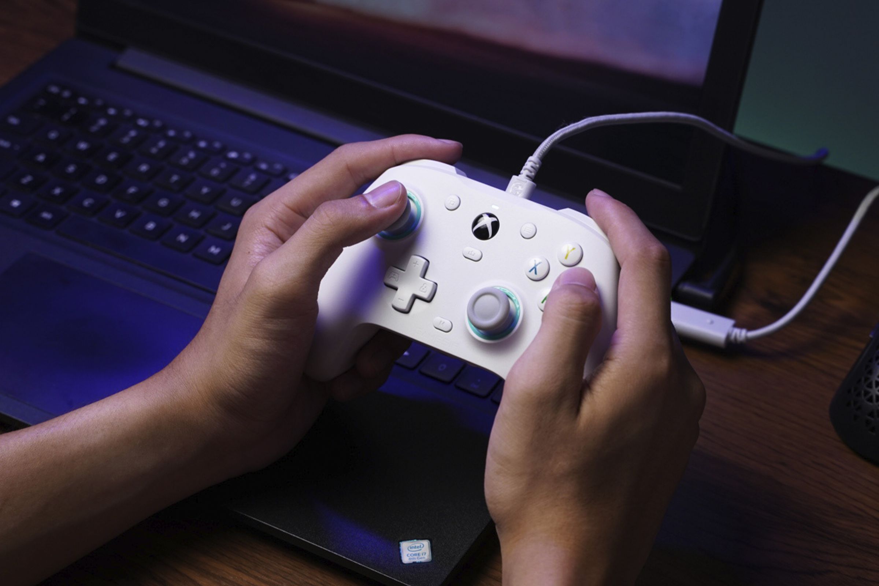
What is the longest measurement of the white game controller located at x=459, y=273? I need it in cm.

approximately 14.3 cm

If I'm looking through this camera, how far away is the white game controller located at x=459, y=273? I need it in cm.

approximately 62.1 cm

